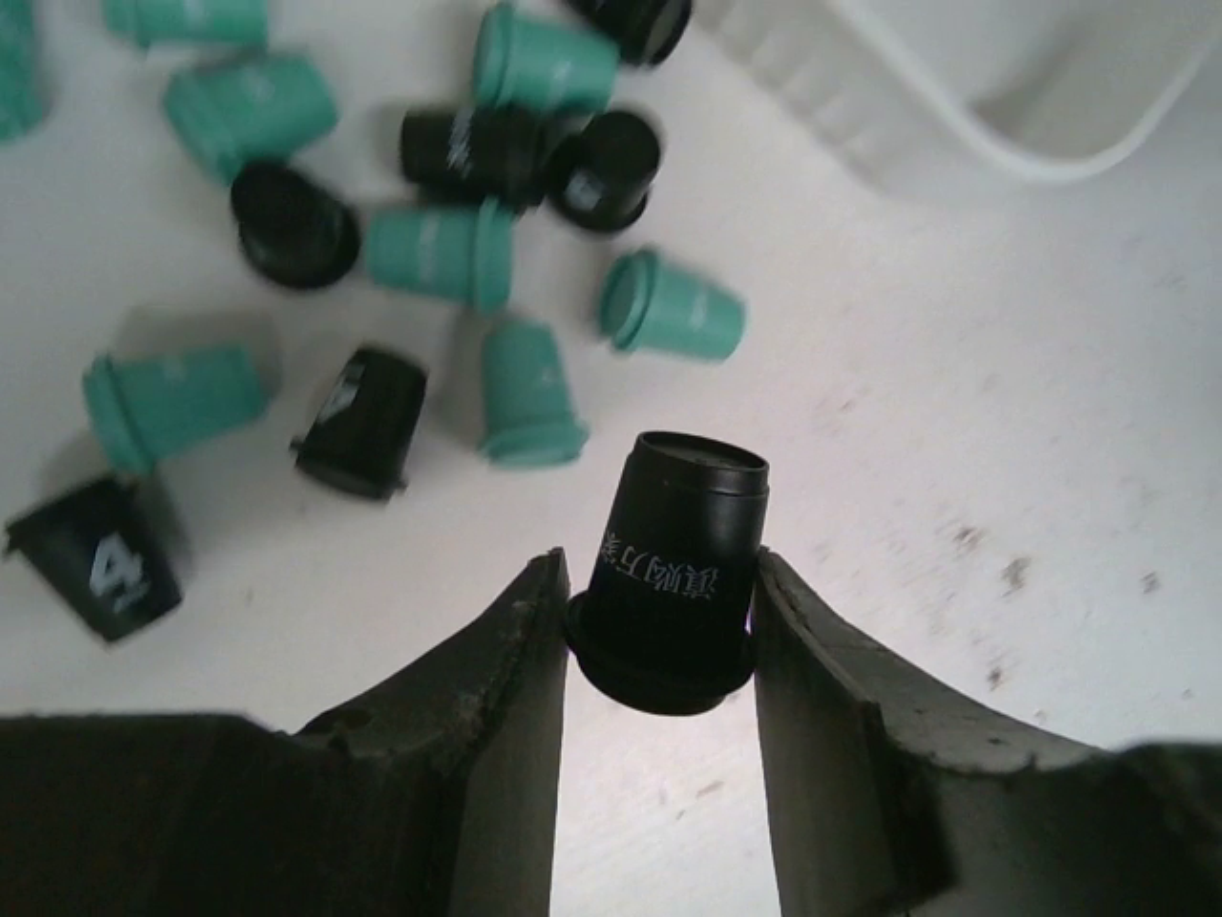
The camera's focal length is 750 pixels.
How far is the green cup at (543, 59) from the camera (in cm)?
24.7
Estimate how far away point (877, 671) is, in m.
0.088
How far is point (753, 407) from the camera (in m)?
0.275
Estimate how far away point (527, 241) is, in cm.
26.1
